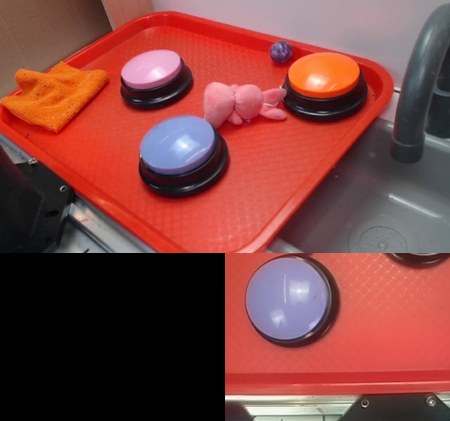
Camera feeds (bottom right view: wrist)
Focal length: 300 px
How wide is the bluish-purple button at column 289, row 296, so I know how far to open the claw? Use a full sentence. The span of the bluish-purple button at column 289, row 296 from edge to edge is 0.081 m.
